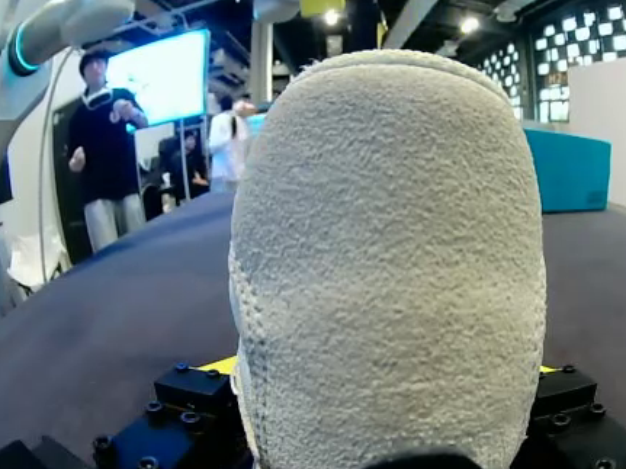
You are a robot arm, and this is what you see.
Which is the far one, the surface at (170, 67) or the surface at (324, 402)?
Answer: the surface at (170, 67)
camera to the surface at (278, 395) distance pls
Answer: about 5 centimetres
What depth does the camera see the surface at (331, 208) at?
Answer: about 5 centimetres
